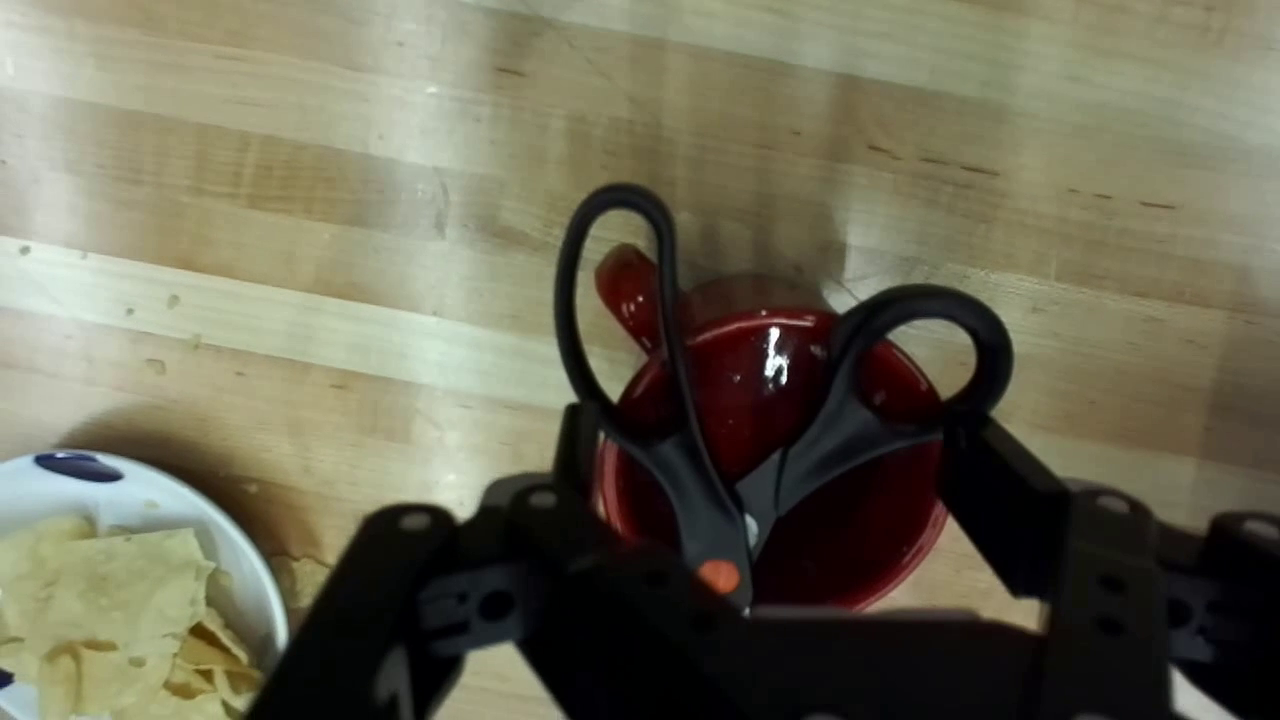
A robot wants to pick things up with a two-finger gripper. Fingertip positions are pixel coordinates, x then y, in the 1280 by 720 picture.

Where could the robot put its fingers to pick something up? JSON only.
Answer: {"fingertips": [[511, 211], [635, 291]]}

